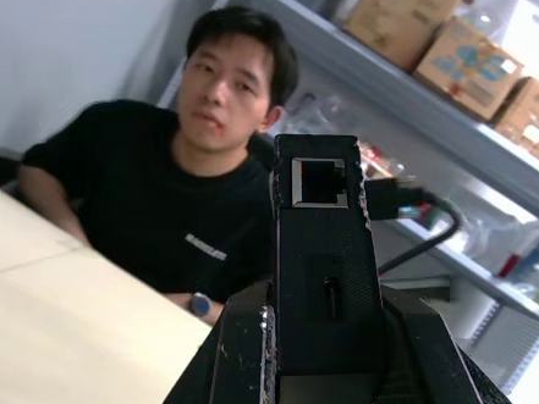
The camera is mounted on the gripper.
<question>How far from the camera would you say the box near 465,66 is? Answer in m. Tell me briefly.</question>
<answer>1.39 meters from the camera.</answer>
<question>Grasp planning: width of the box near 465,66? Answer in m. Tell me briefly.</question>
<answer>Around 0.26 meters across.</answer>
